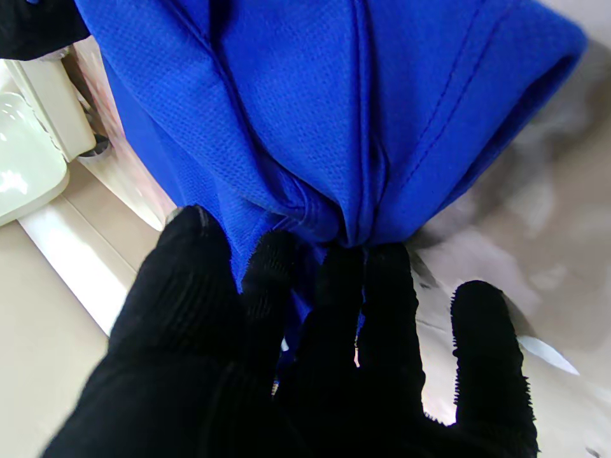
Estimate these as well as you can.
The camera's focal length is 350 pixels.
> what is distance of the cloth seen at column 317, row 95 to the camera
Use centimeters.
Maybe 9.8 cm.
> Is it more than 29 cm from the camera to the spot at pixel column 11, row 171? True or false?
true
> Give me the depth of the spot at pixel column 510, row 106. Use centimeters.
I'd say 8.2 cm.
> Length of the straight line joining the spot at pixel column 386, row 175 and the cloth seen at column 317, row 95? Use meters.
Roughly 0.031 m in a straight line.
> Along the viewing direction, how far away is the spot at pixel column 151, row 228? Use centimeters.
The depth is 56.4 cm.
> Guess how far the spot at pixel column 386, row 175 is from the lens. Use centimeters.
The depth is 10.7 cm.
